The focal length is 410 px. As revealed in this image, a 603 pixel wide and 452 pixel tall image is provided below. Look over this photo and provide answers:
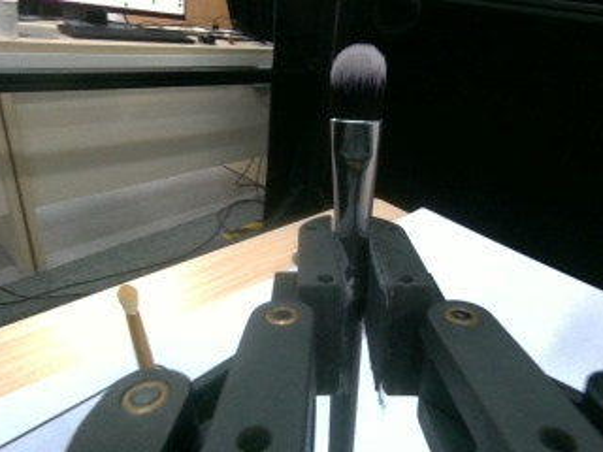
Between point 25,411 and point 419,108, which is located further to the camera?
point 419,108

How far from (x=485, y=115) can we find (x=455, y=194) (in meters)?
0.27

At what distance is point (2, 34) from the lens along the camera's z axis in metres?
1.10

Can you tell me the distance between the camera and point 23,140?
48.18 inches

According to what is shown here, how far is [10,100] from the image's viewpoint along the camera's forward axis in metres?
1.15

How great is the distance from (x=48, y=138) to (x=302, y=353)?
1.47 meters

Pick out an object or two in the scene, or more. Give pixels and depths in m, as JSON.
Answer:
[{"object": "thinner brush", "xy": [134, 326], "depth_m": 0.199}]

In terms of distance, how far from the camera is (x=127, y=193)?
183.3 cm

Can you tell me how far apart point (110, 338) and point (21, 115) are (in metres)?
1.12

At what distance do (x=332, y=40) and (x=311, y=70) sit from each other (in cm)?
12.0

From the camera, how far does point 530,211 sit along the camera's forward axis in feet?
3.87

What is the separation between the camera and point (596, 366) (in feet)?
1.32

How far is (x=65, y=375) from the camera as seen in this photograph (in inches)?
12.28

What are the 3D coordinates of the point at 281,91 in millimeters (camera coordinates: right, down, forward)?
(-66, -452, 1371)

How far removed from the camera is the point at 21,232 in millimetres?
1333

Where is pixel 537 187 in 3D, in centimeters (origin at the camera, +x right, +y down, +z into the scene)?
(67.4, -11.0, 114.5)

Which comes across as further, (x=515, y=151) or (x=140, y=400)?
(x=515, y=151)
